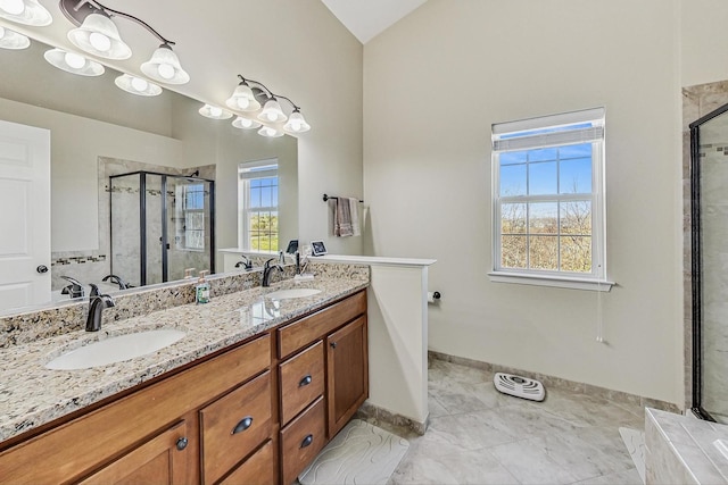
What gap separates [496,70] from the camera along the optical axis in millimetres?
2596

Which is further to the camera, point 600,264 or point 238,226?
point 600,264

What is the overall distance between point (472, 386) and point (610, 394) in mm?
953

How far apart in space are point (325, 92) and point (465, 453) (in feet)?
9.18

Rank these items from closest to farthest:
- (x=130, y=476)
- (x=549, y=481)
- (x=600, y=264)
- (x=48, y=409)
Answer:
(x=48, y=409)
(x=130, y=476)
(x=549, y=481)
(x=600, y=264)

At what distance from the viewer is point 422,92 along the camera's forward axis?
2912mm

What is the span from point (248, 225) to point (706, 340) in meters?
2.89

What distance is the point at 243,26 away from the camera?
1962mm

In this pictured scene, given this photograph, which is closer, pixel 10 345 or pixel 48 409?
pixel 48 409

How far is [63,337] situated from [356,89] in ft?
9.51

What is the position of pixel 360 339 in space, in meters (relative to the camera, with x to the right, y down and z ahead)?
(-0.03, 0.61, 2.00)

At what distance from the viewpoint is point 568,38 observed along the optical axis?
234 centimetres

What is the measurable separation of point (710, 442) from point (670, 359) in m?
1.36

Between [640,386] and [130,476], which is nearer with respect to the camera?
[130,476]

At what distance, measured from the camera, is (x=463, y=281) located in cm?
278

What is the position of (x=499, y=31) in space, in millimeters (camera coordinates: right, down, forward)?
(1110, -1727, 2570)

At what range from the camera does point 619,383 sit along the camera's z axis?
7.45ft

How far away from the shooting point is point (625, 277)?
223 centimetres

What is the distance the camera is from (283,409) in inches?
54.2

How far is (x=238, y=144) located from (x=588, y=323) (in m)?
2.76

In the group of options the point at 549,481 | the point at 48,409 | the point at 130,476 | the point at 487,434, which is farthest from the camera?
the point at 487,434

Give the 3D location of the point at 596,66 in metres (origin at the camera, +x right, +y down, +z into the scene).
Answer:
(1.66, -1.26, 2.25)

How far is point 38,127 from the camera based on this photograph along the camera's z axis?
3.75 feet
